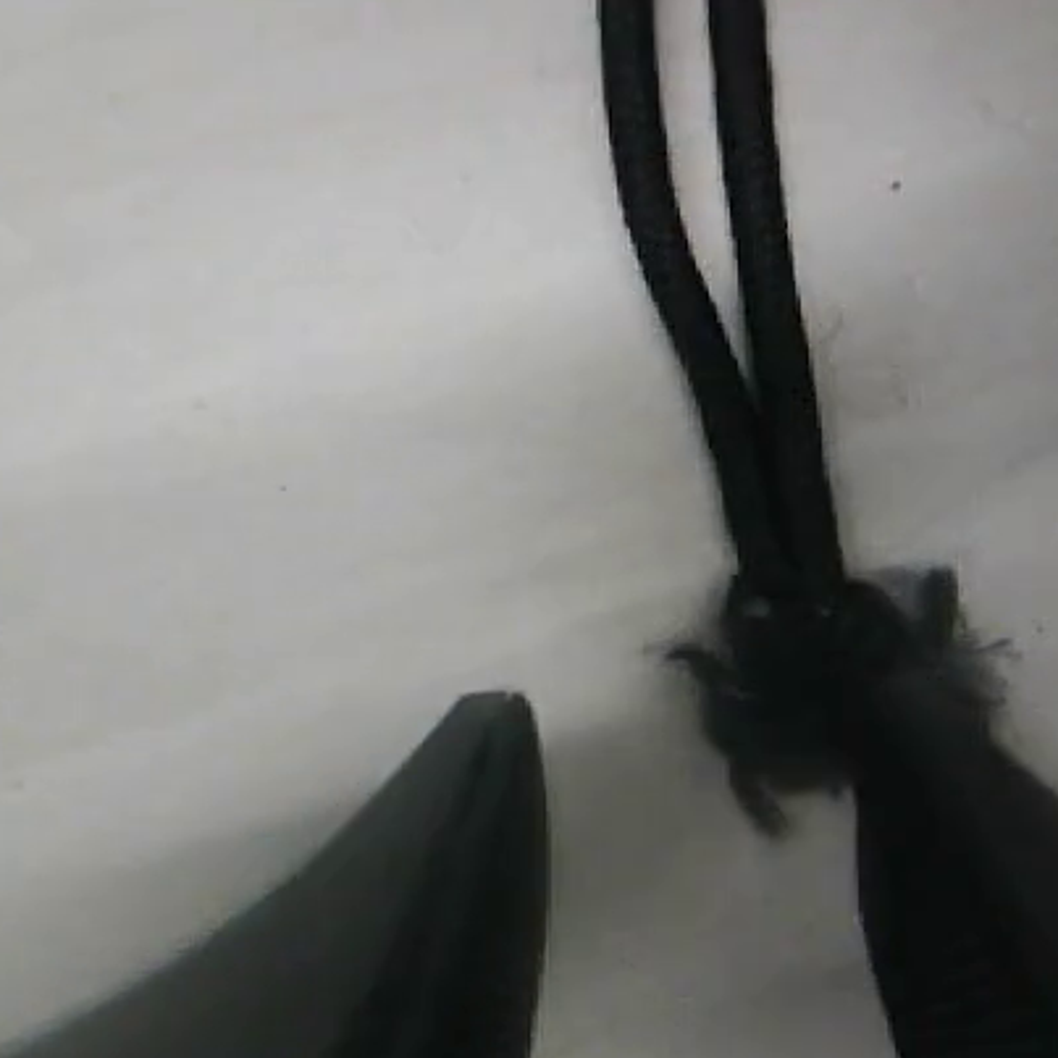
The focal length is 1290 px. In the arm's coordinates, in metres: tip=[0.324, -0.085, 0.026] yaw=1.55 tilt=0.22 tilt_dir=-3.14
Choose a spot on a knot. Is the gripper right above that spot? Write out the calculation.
Knot: at (799, 673)
Spot straight below the gripper: (705, 688)
Error right in the picture: about 0.012 m
Error up in the picture: about 0.002 m
Picture right, in the arm's axes = (cos(yaw), sin(yaw)) = (cos(1.55), sin(1.55)) = (0.021, 1.000)
Picture up, in the arm's axes = (-sin(yaw), cos(yaw)) = (-1.000, 0.021)
Move = error right * picture right + error up * picture up = 0.012 * (0.021, 1.000) + 0.002 * (-1.000, 0.021) = (-0.002, 0.012) m
Target = tip + move = (0.324, -0.085) + (-0.002, 0.012) = (0.322, -0.073) m
Distance to move = sqrt((-0.002)^2 + 0.012^2) = 0.012 m
Lined up (within 0.02 m)? 0.012 < 0.02, so yes
